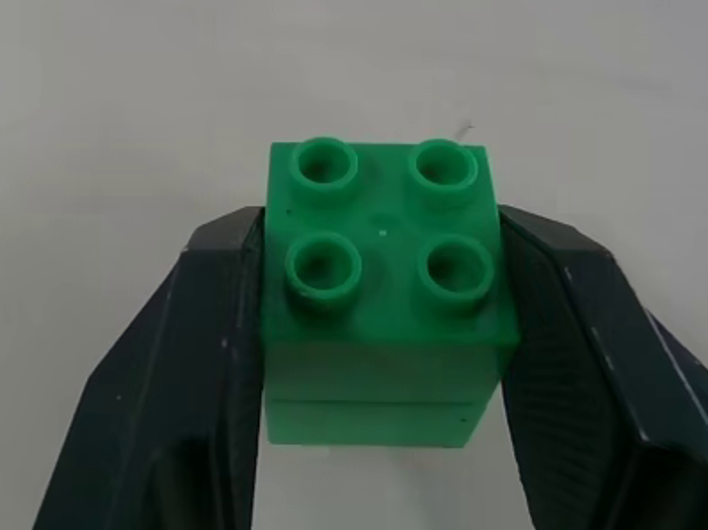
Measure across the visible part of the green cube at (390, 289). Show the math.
Physical size ≈ 4.0 cm
Endpoints: (388, 444), (393, 144)
Size in pixels = √((393 - 388)² + (444 - 144)²) = 300 px
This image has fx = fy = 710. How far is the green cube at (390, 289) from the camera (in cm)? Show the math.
Depth = focal length × physical size / size in pixels = 710 × 4.0 / 300 = 9.5 cm
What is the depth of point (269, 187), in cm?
9.6
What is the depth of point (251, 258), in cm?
8.1
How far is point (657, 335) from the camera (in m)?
0.065
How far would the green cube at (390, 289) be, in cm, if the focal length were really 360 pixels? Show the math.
Depth = focal length × physical size / size in pixels = 360 × 4.0 / 300 = 4.8 cm
